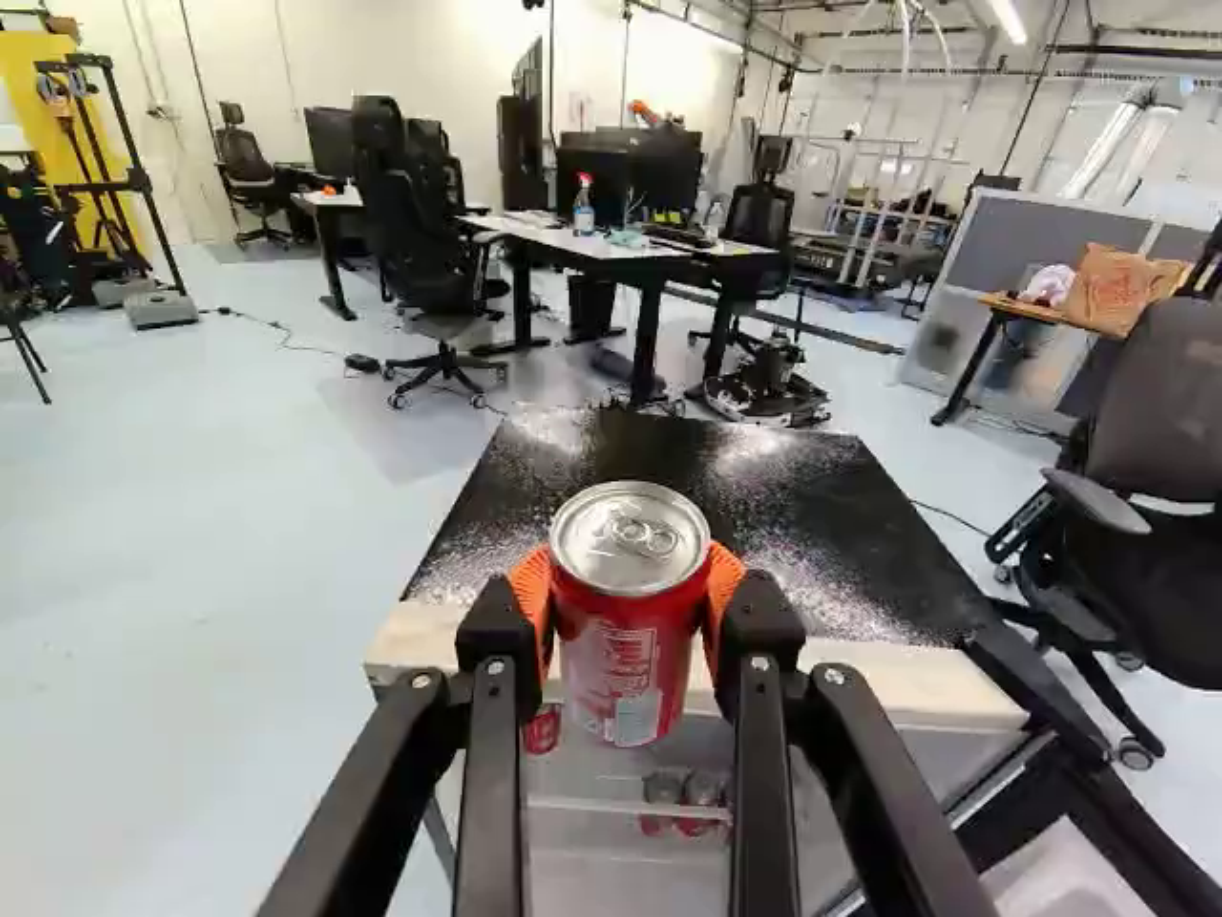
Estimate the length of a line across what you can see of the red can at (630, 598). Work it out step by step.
Physical size ≈ 11.1 cm
Endpoints: (630, 482), (630, 746)
Size in pixels = 746 - 482 = 264 px
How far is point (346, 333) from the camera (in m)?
3.007
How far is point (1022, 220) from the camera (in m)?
2.542
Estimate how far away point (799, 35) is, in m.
6.069
